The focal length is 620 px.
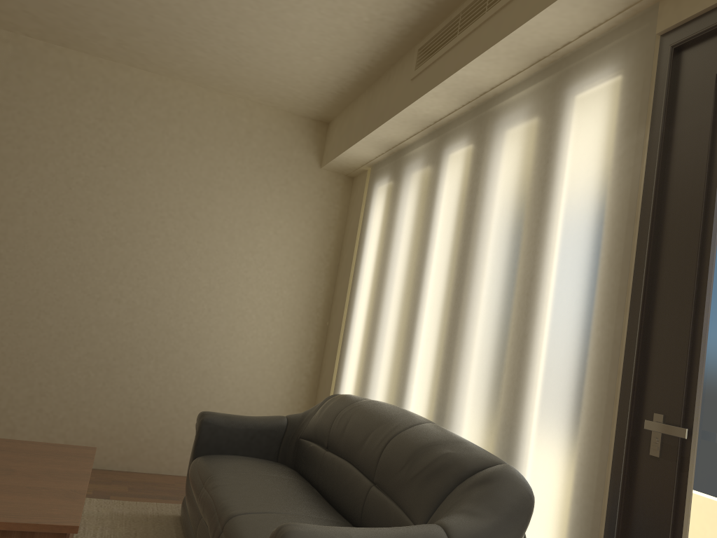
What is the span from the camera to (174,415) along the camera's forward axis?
15.5 feet

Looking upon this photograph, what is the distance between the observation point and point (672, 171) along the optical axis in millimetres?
2081

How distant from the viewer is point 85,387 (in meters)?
4.53

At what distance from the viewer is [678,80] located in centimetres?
213

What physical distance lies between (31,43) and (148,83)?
2.75 feet

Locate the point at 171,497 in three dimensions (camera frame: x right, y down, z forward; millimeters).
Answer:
(-1245, 1519, 4126)

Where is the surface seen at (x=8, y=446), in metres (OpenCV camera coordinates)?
(-1.61, 0.81, 2.85)

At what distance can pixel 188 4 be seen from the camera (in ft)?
12.0

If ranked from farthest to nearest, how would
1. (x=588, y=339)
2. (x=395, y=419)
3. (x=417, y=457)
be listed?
(x=395, y=419), (x=417, y=457), (x=588, y=339)

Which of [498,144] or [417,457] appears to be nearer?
[417,457]

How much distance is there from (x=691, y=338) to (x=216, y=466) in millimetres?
2361

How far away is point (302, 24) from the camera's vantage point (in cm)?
368

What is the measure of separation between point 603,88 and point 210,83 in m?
3.29

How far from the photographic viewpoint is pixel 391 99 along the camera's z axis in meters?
3.89

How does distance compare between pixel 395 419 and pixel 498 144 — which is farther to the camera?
pixel 498 144

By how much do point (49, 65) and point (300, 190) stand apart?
6.79 ft

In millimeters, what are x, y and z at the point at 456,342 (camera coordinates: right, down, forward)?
(493, 367, 3112)

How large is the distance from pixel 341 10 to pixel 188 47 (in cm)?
134

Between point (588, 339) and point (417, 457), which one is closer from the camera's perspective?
point (588, 339)

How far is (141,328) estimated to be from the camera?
15.4 feet

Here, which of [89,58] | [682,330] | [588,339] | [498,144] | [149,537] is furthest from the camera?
[89,58]

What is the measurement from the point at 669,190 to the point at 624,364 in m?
0.60

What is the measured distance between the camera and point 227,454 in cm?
361
